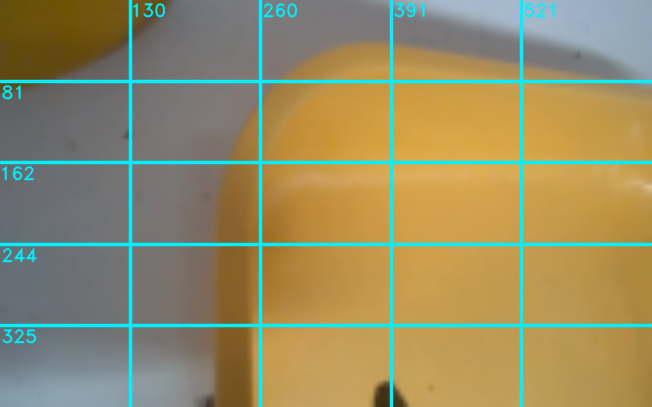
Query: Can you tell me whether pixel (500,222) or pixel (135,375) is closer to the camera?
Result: pixel (135,375)
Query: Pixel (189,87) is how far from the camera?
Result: 14.1 centimeters
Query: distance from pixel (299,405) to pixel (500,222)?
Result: 14.1 centimeters
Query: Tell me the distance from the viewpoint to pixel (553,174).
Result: 22.2 centimeters
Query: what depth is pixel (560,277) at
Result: 21.6 centimeters
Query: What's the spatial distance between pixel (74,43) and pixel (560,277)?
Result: 26.1 centimeters
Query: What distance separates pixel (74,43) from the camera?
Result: 9.9 centimeters
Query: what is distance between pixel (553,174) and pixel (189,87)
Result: 21.5 centimeters
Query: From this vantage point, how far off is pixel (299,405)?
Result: 14.2 centimeters
